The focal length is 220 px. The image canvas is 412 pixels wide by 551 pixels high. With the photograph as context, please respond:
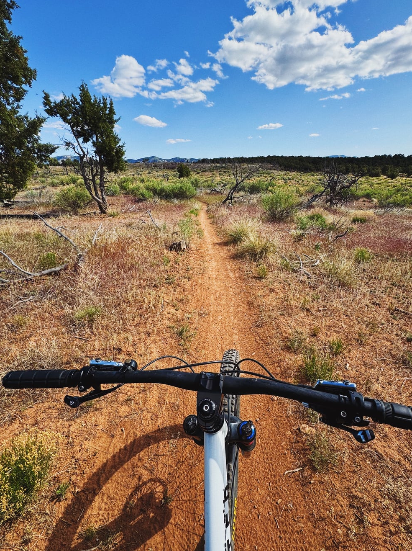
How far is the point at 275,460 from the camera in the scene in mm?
2446

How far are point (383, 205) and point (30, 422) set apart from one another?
26.0 m

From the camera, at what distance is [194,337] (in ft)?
14.0

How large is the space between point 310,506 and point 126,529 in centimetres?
167

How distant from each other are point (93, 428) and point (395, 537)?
3.08 metres

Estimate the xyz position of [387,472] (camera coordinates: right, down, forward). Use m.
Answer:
(1.83, 1.98, 2.21)

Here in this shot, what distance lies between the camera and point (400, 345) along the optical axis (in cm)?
379

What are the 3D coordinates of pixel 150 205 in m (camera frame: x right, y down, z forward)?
(-4.49, -5.73, 18.05)

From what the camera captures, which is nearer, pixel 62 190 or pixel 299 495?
pixel 299 495

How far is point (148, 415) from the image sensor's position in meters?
2.91

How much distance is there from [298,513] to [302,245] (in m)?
7.79

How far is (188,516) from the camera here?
81.4 inches

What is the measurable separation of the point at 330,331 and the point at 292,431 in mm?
2161

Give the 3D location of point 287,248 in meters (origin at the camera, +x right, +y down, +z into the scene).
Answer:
(3.04, -1.02, 8.11)

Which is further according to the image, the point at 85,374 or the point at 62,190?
the point at 62,190

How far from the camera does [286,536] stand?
193cm

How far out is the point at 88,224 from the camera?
37.0 feet

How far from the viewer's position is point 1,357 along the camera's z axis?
11.6ft

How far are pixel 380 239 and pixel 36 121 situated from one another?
18.6 m

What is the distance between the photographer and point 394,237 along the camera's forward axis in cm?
908

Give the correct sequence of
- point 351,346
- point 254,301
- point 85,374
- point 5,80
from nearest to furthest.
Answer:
point 85,374, point 351,346, point 254,301, point 5,80

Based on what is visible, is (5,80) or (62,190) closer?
(5,80)

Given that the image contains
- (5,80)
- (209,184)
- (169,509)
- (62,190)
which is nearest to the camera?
(169,509)
